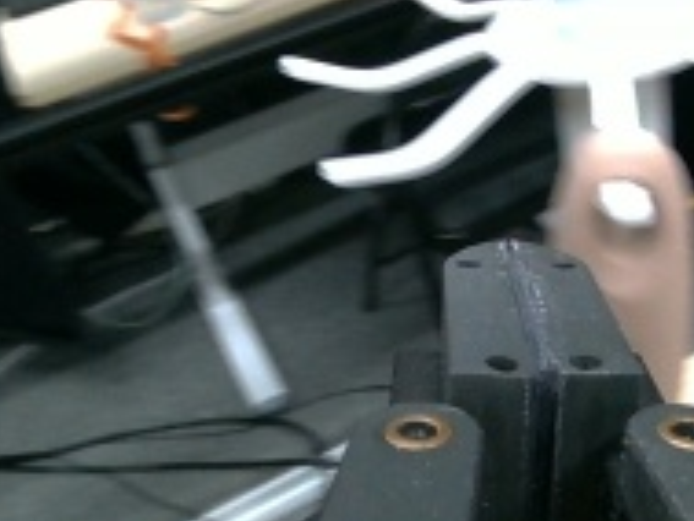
direct distance point (71, 486)–point (115, 365) (feet):
1.1
point (222, 229)–point (236, 511) distance (feet):
2.8
farther from viewpoint point (71, 486) vs point (181, 273):
point (181, 273)
point (504, 214) distance from lens (feet):
4.0
